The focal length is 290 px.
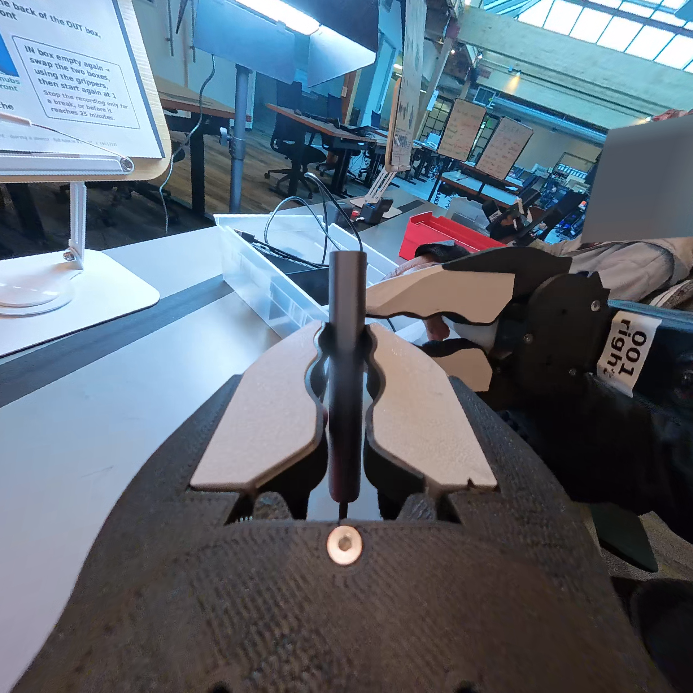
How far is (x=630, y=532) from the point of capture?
1.331 feet

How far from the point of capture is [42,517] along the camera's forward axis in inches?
8.03

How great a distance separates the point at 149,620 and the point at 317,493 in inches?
9.82

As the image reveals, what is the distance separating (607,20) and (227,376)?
313.33 inches

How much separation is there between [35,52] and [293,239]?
0.346 m

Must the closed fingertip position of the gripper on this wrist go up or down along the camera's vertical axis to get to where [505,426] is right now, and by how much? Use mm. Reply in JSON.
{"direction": "down", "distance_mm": 30}

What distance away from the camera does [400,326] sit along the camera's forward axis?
49.4 cm

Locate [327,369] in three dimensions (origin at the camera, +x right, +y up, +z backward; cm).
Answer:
(-0.9, -1.0, -13.1)

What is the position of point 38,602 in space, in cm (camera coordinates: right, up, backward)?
(-18.6, -15.4, -17.6)

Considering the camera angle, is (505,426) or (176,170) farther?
(176,170)

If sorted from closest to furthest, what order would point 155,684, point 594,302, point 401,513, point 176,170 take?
point 155,684 → point 401,513 → point 594,302 → point 176,170

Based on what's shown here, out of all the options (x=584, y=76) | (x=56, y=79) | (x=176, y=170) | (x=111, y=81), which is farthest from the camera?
(x=584, y=76)

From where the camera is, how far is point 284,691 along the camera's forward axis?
0.036 metres

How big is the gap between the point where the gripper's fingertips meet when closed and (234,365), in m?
0.254

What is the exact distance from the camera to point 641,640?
0.839 feet

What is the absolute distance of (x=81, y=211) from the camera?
338 millimetres

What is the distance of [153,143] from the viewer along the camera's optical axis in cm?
33.5

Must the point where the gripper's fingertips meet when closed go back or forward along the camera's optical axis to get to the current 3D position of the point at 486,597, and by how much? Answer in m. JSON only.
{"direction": "back", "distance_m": 0.100}

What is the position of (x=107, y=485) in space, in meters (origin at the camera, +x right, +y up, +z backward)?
(-0.188, -0.109, -0.229)

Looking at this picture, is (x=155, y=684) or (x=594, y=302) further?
(x=594, y=302)

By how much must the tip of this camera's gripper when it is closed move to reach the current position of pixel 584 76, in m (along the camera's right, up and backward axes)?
(4.048, 4.578, -4.792)

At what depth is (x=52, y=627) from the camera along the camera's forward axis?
6.71 inches

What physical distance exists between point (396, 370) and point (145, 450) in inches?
10.41

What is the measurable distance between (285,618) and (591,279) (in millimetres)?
196

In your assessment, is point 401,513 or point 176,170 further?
point 176,170

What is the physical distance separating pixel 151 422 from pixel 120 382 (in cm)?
6.2

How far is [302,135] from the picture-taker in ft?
9.806
